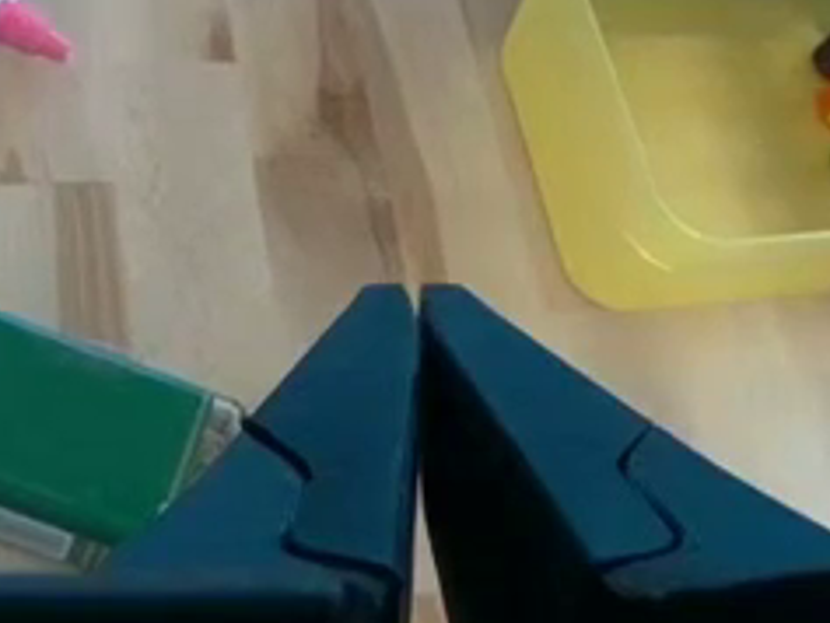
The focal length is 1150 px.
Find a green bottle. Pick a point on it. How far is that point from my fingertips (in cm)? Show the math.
Where the fingertips would meet: pixel (439, 350), depth ≈ 10.9 cm
Green bottle: pixel (50, 428), depth ≈ 26.2 cm
Forward = object depth − fingertip depth = 26.2 − 10.9 = 15.3 cm
Right of the fingertips ≈ -7.4 cm
Down from the fingertips ≈ 4.4 cm
Total distance = √(forward² + right² + down²) = √(15.3² + (-7.4)² + 4.4²) = 17.6 cm
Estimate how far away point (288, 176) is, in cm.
36.3
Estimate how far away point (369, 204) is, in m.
0.366
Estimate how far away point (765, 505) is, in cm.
6.5
